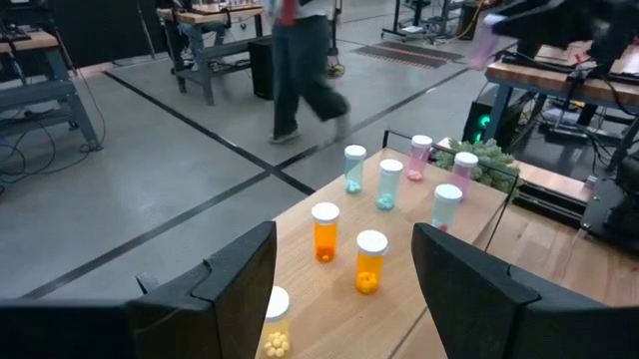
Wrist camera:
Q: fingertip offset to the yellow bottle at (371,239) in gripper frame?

1.3 inches to the right, 3.5 inches down, 6.0 inches forward.

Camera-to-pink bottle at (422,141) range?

Approximately 17.3 inches.

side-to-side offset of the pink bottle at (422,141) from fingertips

5.0 inches to the right.

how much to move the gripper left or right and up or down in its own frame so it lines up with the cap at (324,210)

0.3 inches to the left, 3.1 inches down.

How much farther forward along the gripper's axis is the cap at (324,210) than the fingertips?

Approximately 7.4 inches.

